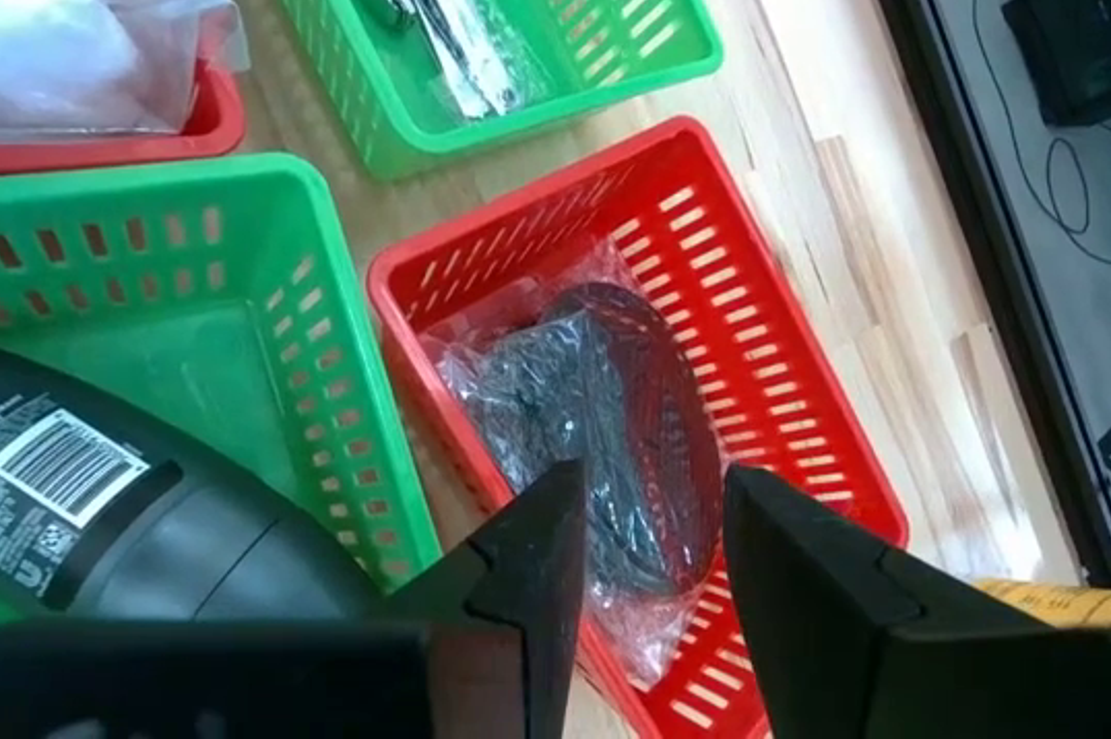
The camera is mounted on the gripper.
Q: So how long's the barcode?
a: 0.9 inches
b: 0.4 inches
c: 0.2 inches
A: a
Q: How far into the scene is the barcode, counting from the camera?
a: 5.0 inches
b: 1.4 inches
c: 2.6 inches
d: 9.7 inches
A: a
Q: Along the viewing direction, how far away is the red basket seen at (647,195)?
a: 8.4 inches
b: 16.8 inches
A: a
